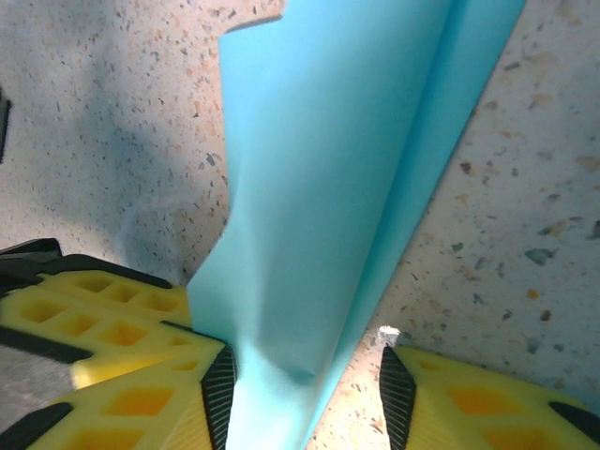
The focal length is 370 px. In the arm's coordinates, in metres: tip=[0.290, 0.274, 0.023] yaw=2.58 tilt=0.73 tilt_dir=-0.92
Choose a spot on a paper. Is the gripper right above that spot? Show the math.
Paper: pixel (328, 187)
Spot straight below the gripper: (314, 359)
Offset right in the image ≈ 0.007 m
Offset up in the image ≈ 0.046 m
Image right, in the arm's axes = (cos(yaw), sin(yaw)) = (cos(2.58), sin(2.58)) = (-0.846, 0.533)
Image up, in the arm's axes = (-sin(yaw), cos(yaw)) = (-0.533, -0.846)
Move = offset right × image right + offset up × image up = 0.007 × (-0.846, 0.533) + 0.046 × (-0.533, -0.846) = (-0.030, -0.035) m
Target = tip + move = (0.290, 0.274) + (-0.030, -0.035) = (0.260, 0.239) m
Length of the move = √((-0.030)² + (-0.035)²) = 0.046 m
Lined up (within 0.02 m)? 0.046 ≥ 0.02, so no
